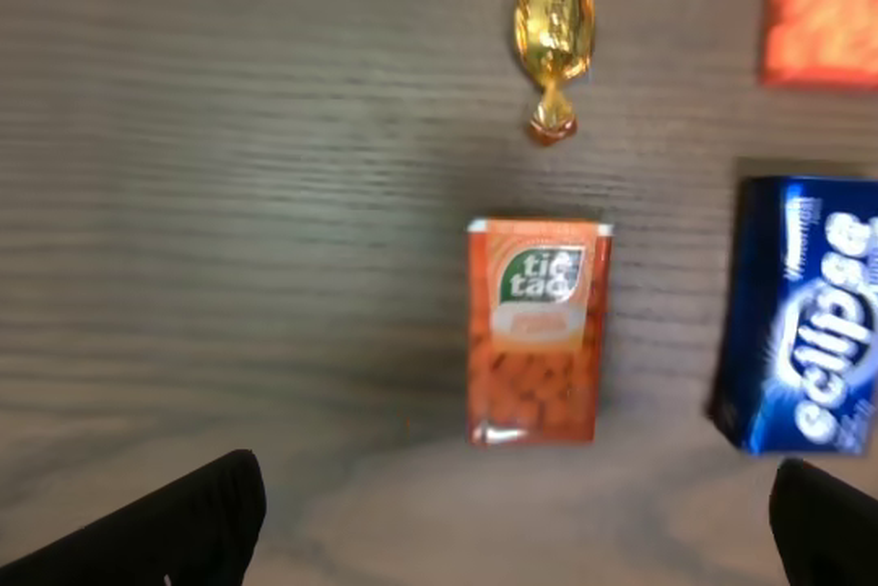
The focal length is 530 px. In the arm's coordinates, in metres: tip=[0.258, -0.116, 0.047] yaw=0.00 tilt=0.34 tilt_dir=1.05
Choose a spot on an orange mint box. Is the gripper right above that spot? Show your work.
Orange mint box: pixel (538, 332)
Where the gripper would land: (489, 405)
Offset right in the picture ≈ 0.013 m
Offset up in the picture ≈ 0.020 m
Picture right, in the arm's axes = (cos(yaw), sin(yaw)) = (cos(0.00), sin(0.00)) = (1.000, 0.000)
Picture up, in the arm's axes = (-sin(yaw), cos(yaw)) = (0.000, 1.000)
Move = offset right × picture right + offset up × picture up = 0.013 × (1.000, 0.000) + 0.020 × (0.000, 1.000) = (0.013, 0.020) m
New position = tip + move = (0.258, -0.116) + (0.013, 0.020) = (0.271, -0.096) m
Distance to move = √(0.013² + 0.020²) = 0.024 m
Lined up (within 0.02 m)? 0.024 ≥ 0.02, so no
